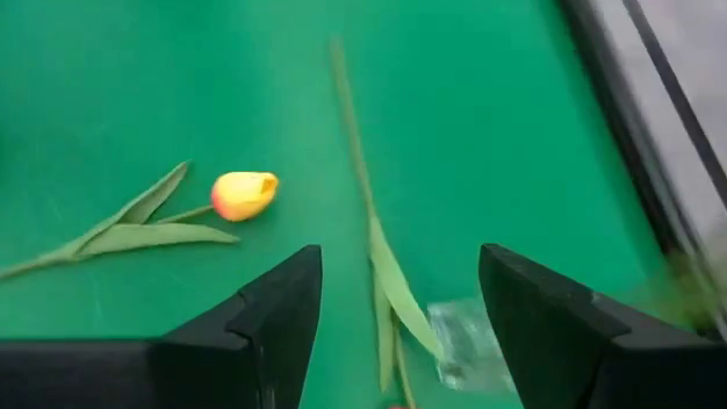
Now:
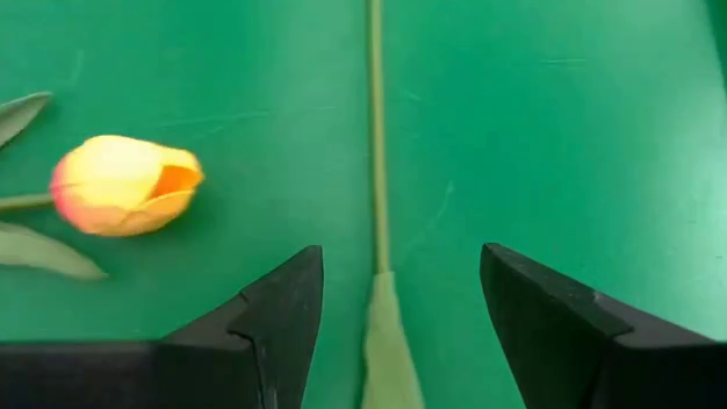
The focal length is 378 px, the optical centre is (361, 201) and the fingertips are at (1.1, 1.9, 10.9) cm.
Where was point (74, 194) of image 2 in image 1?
[223, 199]
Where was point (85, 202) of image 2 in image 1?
[228, 202]
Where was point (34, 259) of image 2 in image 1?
[206, 238]
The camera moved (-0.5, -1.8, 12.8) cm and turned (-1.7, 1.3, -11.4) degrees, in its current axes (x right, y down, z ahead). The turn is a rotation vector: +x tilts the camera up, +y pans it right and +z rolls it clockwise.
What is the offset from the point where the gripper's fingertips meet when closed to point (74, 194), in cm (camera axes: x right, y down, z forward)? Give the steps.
In image 1: (223, 199)
Lens distortion: small
Without the rotation = (223, 199) rotated by (1.7, -1.3, 11.4) degrees = (217, 159)
Parallax in x = 217 - 74 = 143 px
Pixels from centre = 217 - 361 = -144 px
Depth = (focal length * move right - pixels from centre * move ahead) / parallax = (378 * (-0.5) - (-144) * 12.8) / 143 = (-189 - (-1843.2)) / 143 = 1654.2 / 143 = 11.6 cm
Right of the camera = (x - centre x) * depth / focal length = (74 - 361) * 11.6 / 378 = -8.8 cm
Down from the camera = (y - centre y) * depth / focal length = (194 - 201) * 11.6 / 378 = -0.2 cm
From the fingertips = (right, down, depth) - fingertips = (-8.8, -0.2, 11.6) - (1.1, 1.9, 10.9) = (-9.9, -2.1, 0.7) cm
Between the fingers? no
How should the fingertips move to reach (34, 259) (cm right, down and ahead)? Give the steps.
In image 1: (206, 238)
Lens distortion: small
Without the rotation = (206, 238) rotated by (1.7, -1.3, 11.4) degrees = (193, 195)
Parallax in x = 193 - 34 = 159 px
Pixels from centre = 193 - 361 = -168 px
Depth = (focal length * move right - pixels from centre * move ahead) / parallax = (378 * (-0.5) - (-168) * 12.8) / 159 = (-189 - (-2150.4)) / 159 = 1961.4 / 159 = 12.3 cm
Right of the camera: about -10.8 cm
Down from the camera: about 1.9 cm
From the fingertips = (right, down, depth) - fingertips = (-10.8, 1.9, 12.3) - (1.1, 1.9, 10.9) = (-11.9, 0.0, 1.4) cm
Between the fingers? no
